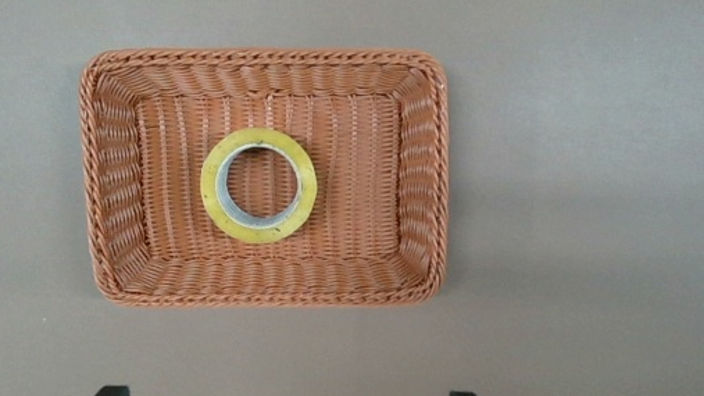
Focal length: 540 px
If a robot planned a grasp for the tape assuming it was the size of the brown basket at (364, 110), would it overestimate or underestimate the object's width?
overestimate
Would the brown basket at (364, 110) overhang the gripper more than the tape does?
yes
